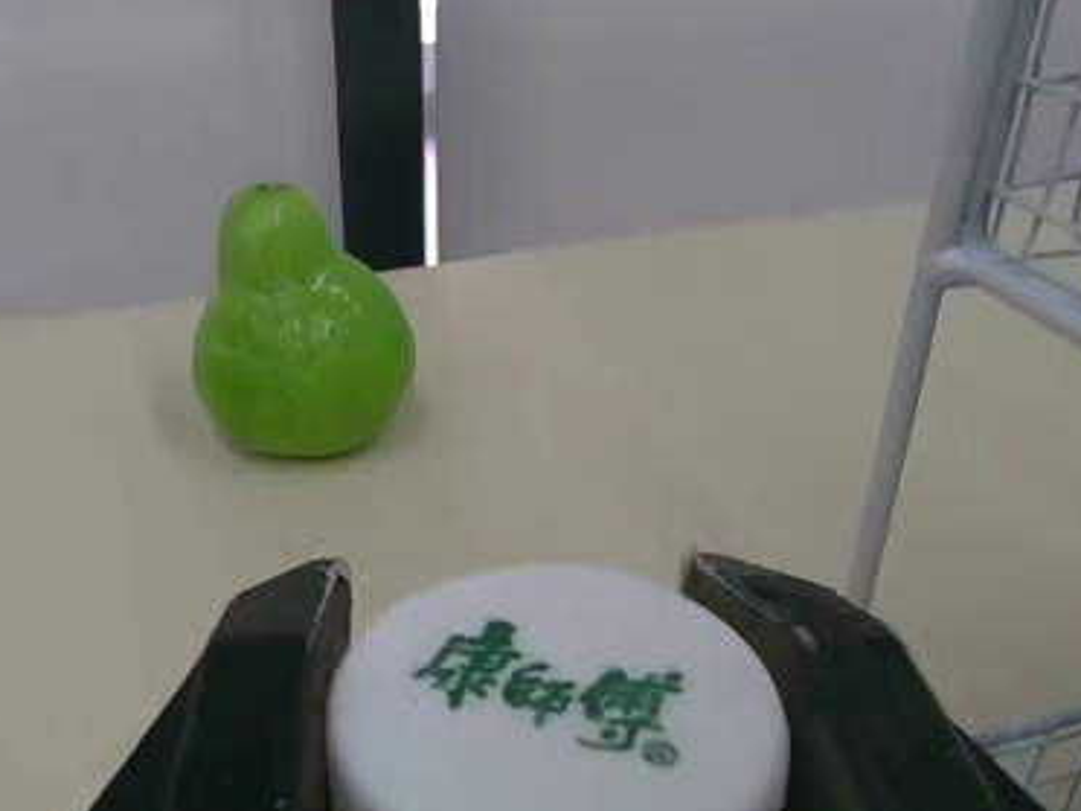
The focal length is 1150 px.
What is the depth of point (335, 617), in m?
0.091
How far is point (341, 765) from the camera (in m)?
0.070
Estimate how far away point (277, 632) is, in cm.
8.5
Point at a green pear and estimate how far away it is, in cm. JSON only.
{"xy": [300, 329], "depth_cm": 36.1}
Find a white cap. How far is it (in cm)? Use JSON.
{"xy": [559, 728], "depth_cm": 7.0}
